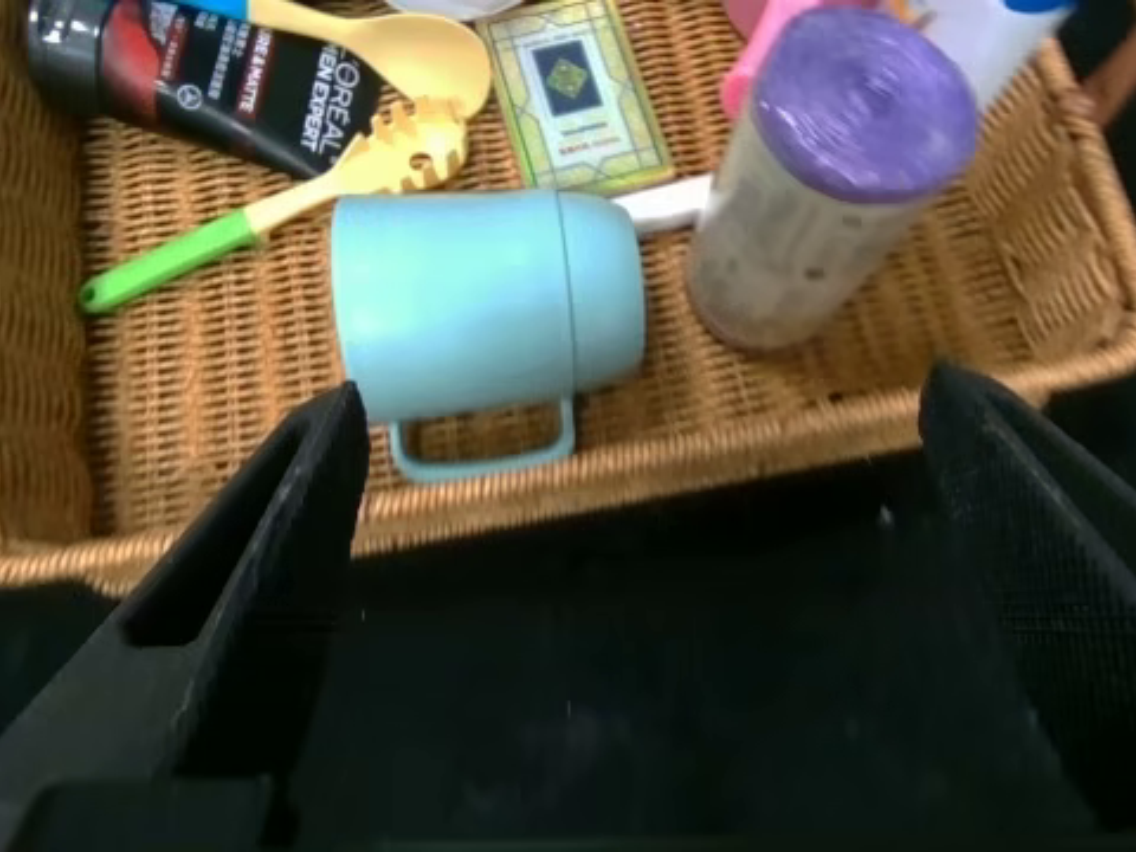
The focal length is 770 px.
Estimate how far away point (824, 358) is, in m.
0.313
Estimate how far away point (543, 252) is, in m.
0.243
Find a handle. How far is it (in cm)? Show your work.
Position in the image: (226, 235)
Edge pixels: (81, 303), (250, 223)
Apparent span = sqrt((250 - 81)^2 + (303 - 223)^2) = 187 px
Actual span ≈ 7.8 cm
Distance = focal length * actual span / apparent span = 770 * 7.8 / 187 = 32.1 cm
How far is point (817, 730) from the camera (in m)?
0.278
